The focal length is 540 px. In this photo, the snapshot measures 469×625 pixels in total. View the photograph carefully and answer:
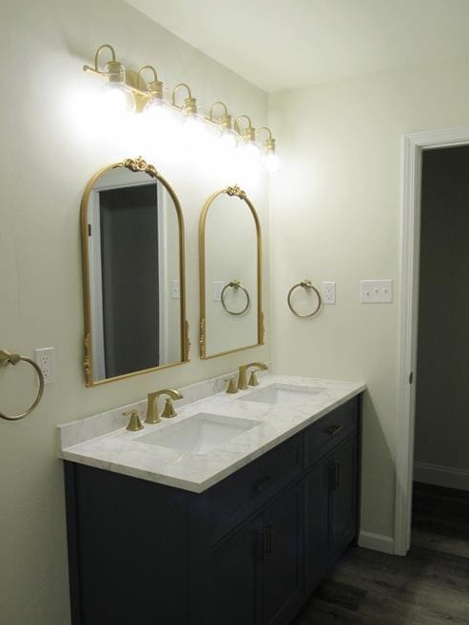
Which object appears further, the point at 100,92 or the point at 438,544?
the point at 438,544

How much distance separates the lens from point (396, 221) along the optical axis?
2.67m

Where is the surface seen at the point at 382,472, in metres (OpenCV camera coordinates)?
(0.76, 0.83, 2.75)

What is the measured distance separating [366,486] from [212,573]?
1477 millimetres

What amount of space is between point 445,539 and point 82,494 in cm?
206

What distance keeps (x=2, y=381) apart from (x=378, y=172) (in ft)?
6.59

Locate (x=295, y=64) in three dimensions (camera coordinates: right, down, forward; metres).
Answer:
(0.29, -1.17, 2.57)

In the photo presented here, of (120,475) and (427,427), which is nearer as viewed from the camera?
(120,475)

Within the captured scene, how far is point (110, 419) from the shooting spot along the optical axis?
1.93 m

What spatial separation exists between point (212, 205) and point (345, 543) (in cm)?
176

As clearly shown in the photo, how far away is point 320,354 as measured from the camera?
9.54 ft

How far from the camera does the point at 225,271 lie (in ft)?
8.60

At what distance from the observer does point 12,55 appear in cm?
159

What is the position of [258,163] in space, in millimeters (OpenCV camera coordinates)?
(126, -788, 2884)

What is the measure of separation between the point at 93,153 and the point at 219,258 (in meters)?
0.86

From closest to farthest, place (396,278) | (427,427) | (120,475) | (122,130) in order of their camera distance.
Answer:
1. (120,475)
2. (122,130)
3. (396,278)
4. (427,427)

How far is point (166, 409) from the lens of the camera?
211cm

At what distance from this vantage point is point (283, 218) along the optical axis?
117 inches

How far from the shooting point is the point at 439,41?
234 centimetres

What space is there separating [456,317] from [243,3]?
7.80 feet

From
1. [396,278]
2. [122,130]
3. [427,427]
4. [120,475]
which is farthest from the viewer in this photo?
[427,427]

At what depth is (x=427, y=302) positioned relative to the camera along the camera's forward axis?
361 cm

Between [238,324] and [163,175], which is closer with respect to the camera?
[163,175]
